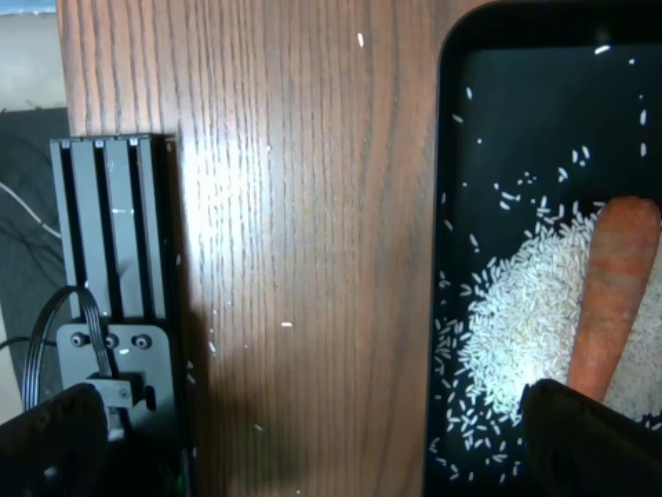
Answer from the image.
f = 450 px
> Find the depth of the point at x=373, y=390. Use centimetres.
Looking through the camera, the point at x=373, y=390 is about 27.3 cm away.
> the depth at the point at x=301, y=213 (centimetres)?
The camera sees the point at x=301, y=213 at a depth of 25.5 cm.
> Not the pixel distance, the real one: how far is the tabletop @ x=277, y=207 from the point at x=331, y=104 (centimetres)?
The Euclidean distance from the tabletop @ x=277, y=207 to the point at x=331, y=104 measures 6.4 cm.
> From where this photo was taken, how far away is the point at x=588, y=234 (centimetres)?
In camera coordinates, the point at x=588, y=234 has a depth of 24.3 cm.
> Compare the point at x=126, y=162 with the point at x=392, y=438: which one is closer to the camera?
Checking the point at x=126, y=162 against the point at x=392, y=438, the one with less depth is the point at x=126, y=162.
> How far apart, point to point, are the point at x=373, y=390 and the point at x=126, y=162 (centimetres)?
The real-world distance between the point at x=373, y=390 and the point at x=126, y=162 is approximately 19.3 cm.
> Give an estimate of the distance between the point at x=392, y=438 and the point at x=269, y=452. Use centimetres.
Measured in 3D, the distance from the point at x=392, y=438 to the point at x=269, y=452 is 7.9 cm.
